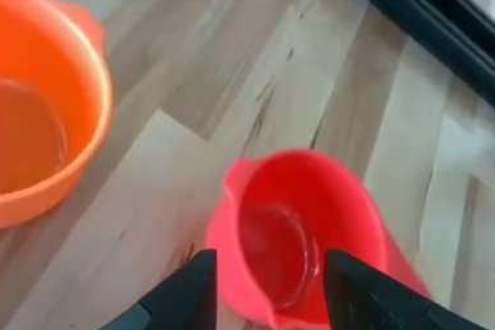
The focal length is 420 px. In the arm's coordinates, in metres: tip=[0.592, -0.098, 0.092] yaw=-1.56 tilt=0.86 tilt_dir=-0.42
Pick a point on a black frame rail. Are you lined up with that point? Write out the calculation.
Black frame rail: at (467, 39)
Where the gripper would land, going straight down: (167, 316)
Error right in the picture ~ 0.238 m
Error up in the picture ~ 0.238 m
Picture right, in the arm's axes = (cos(yaw), sin(yaw)) = (cos(-1.56), sin(-1.56)) = (0.011, -1.000)
Picture up, in the arm's axes = (-sin(yaw), cos(yaw)) = (1.000, 0.011)
Move = error right * picture right + error up * picture up = 0.238 * (0.011, -1.000) + 0.238 * (1.000, 0.011) = (0.241, -0.235) m
New position = tip + move = (0.592, -0.098) + (0.241, -0.235) = (0.833, -0.333) m
Length of the move = sqrt(0.241**2 + (-0.235)**2) = 0.337 m
Lined up (within 0.02 m)? 0.337 >= 0.02, so no
